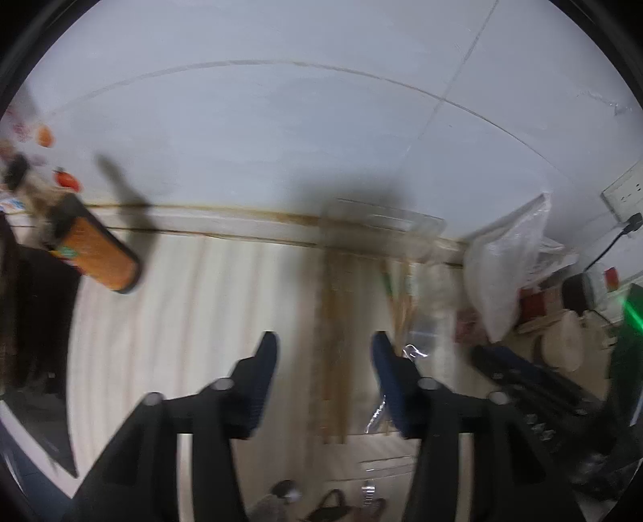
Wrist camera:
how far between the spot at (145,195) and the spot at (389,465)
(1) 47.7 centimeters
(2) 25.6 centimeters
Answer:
(1) 47.7 centimeters
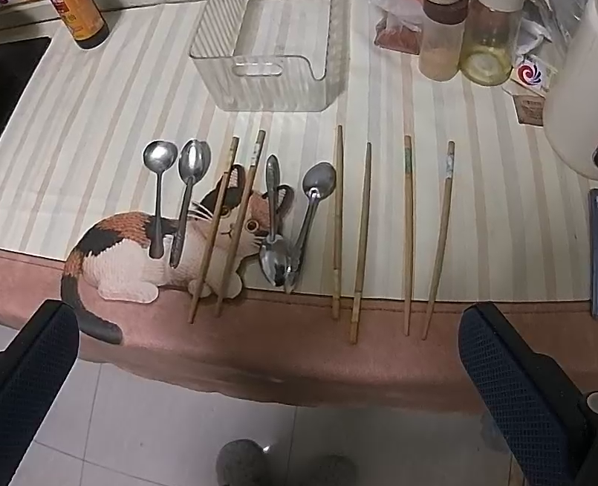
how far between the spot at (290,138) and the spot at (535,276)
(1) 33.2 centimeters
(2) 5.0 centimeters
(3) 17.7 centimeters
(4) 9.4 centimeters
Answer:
(1) 33.2 centimeters
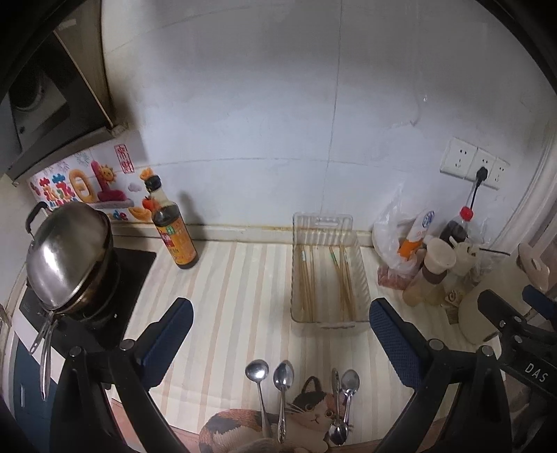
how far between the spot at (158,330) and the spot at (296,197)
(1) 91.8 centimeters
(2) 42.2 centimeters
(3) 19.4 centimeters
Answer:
(2) 42.2 centimeters
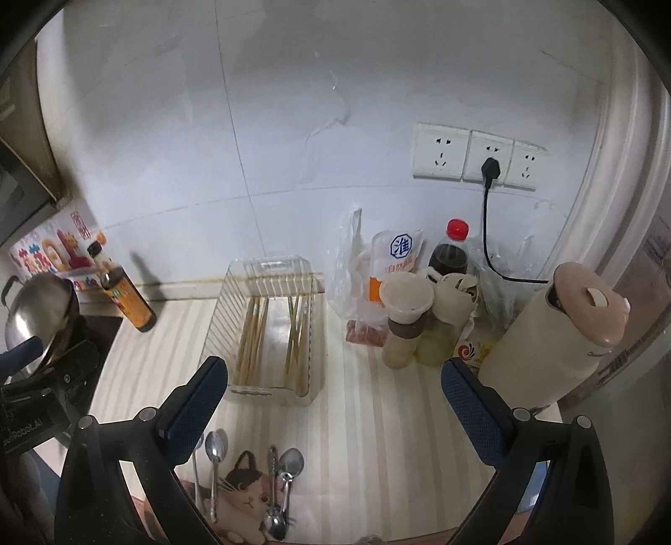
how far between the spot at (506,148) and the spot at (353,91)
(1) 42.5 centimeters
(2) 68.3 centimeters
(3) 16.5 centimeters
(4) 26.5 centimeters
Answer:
(4) 26.5 centimeters
